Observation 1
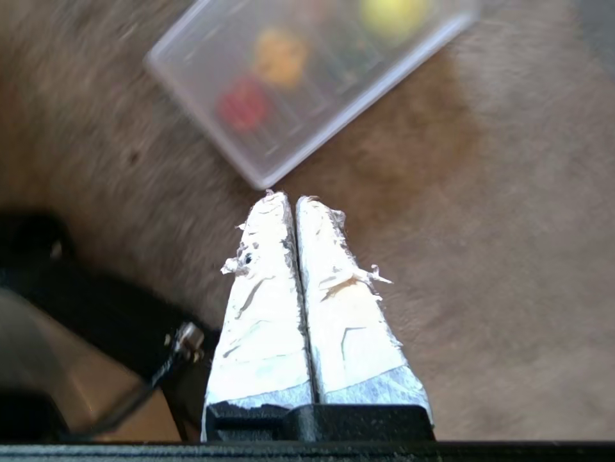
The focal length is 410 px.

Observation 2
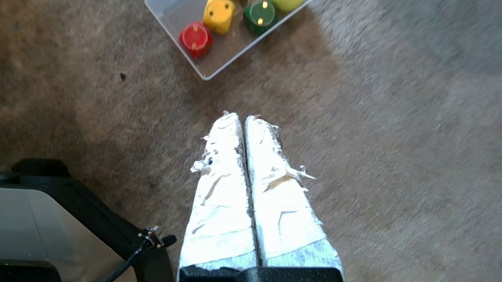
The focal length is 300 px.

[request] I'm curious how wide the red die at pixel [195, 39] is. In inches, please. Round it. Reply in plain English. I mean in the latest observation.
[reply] Close to 2 inches.
